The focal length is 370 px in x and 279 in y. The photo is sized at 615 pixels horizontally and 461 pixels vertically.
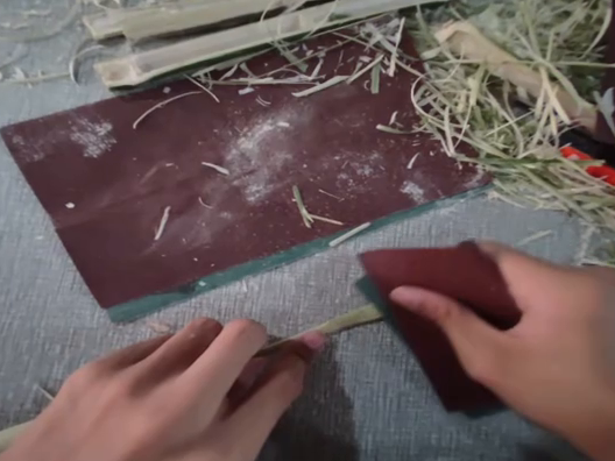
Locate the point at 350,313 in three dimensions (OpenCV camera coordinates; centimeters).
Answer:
(2.1, 5.6, 18.7)

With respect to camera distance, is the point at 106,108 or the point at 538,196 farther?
the point at 538,196

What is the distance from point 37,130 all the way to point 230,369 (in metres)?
0.176

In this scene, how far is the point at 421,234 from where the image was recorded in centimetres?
20.6

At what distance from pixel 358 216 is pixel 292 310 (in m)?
0.074

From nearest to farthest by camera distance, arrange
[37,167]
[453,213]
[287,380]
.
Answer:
[287,380] < [37,167] < [453,213]

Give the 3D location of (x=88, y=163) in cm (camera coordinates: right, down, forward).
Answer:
(-10.8, -4.4, 17.5)

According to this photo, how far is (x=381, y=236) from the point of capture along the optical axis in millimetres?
201

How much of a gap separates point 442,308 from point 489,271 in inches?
1.23

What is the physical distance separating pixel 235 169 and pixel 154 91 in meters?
0.068

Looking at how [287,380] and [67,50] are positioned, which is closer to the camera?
[287,380]

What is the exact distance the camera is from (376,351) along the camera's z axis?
18.8 cm

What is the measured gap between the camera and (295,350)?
6.43 inches

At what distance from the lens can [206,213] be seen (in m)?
0.182

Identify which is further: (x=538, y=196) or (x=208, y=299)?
(x=538, y=196)

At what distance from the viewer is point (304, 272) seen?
0.189m

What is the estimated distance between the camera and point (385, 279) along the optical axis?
18.9 centimetres

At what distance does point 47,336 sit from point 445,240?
21.1 centimetres

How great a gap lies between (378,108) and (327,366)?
0.603ft

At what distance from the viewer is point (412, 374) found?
0.190 meters

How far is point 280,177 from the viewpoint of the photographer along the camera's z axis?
19.5 centimetres

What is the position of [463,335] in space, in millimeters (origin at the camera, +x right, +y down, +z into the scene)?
(67, 61, 162)

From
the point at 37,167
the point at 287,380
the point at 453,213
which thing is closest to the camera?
the point at 287,380
